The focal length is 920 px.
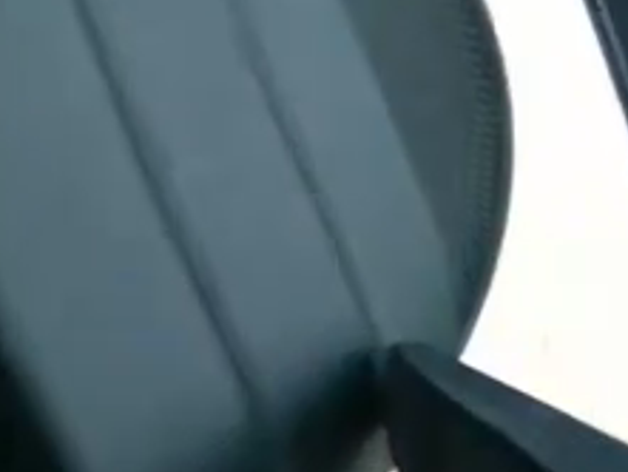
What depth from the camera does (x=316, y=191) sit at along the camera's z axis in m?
0.112

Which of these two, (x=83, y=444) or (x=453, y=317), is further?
(x=453, y=317)

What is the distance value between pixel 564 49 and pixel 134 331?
440 millimetres

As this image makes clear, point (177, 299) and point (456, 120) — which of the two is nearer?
point (177, 299)

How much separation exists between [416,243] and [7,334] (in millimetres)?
59

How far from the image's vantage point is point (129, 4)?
0.319 feet

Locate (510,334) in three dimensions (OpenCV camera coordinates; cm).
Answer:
(7.9, 4.1, 41.8)

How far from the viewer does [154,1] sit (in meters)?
0.100

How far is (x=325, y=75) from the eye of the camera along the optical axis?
118 mm

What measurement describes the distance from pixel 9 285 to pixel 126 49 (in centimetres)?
2.9

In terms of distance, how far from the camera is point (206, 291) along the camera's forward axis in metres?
0.095

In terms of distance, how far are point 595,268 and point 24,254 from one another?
409 mm

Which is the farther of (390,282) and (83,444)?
(390,282)

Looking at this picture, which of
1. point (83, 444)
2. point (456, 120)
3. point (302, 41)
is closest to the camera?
point (83, 444)

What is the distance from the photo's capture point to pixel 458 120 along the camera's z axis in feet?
0.483

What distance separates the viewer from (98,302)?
8.7 cm

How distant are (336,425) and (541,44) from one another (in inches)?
16.07

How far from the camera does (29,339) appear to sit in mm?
81

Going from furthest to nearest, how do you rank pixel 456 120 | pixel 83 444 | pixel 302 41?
pixel 456 120
pixel 302 41
pixel 83 444

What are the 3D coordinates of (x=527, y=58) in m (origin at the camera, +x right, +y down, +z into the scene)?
(0.099, -0.086, 0.474)

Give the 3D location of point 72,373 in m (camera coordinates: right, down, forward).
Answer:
(-0.022, 0.013, 0.083)

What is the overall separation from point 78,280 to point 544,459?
1.69 inches

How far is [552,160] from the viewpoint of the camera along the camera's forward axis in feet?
1.526
